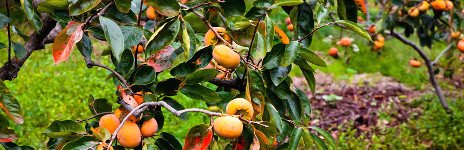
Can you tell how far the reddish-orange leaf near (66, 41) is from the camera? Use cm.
128.2
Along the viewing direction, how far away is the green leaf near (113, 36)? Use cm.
127.0
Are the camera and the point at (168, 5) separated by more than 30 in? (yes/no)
yes
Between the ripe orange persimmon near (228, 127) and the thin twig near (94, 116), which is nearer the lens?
ripe orange persimmon
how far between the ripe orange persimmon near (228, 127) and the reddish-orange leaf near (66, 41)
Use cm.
42.2
